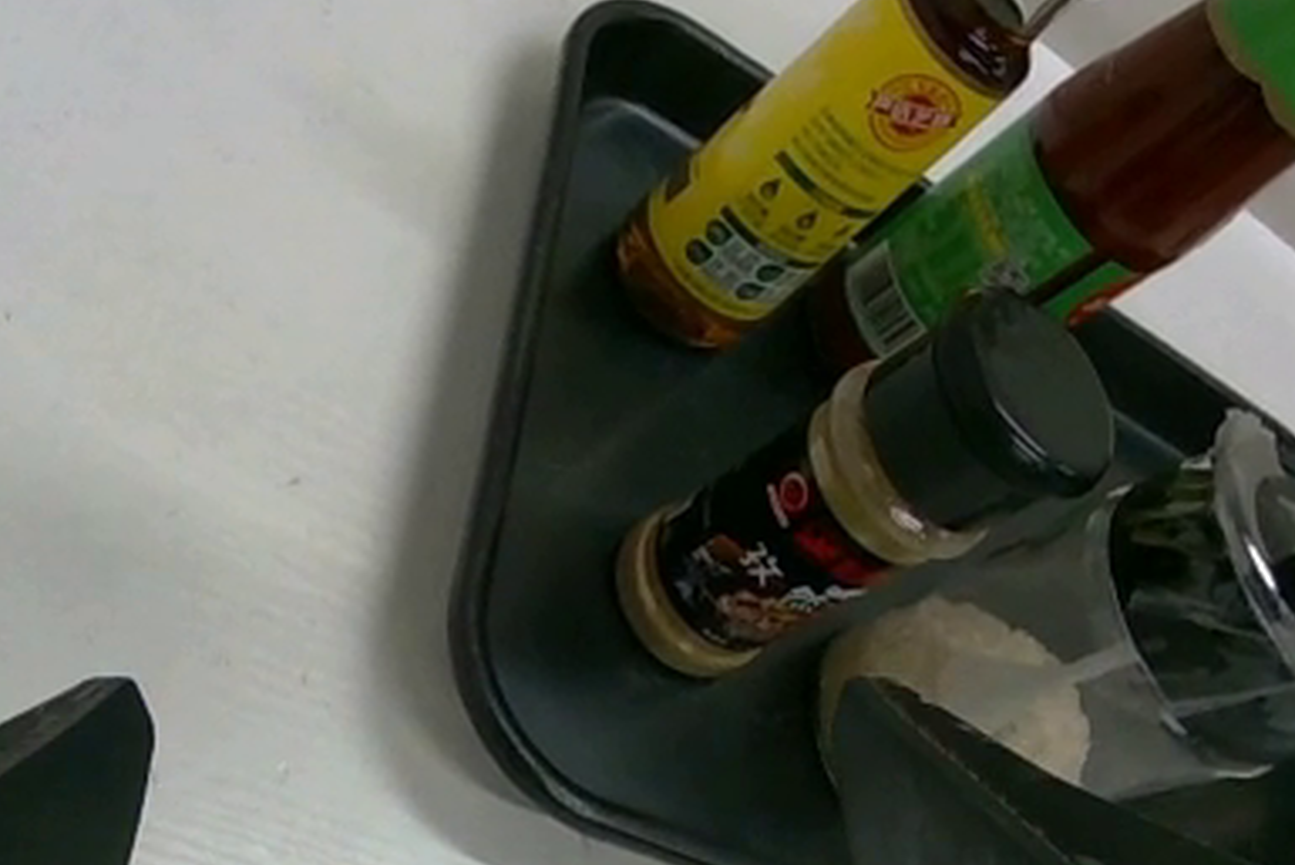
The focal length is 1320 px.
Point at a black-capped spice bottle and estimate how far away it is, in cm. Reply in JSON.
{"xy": [936, 442], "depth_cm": 22.7}
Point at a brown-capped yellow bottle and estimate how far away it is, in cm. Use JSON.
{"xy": [930, 48], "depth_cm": 26.7}
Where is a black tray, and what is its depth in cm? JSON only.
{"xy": [697, 772], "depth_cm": 29.1}
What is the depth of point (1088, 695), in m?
0.259
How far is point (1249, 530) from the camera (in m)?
0.239
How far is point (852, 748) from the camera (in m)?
0.145
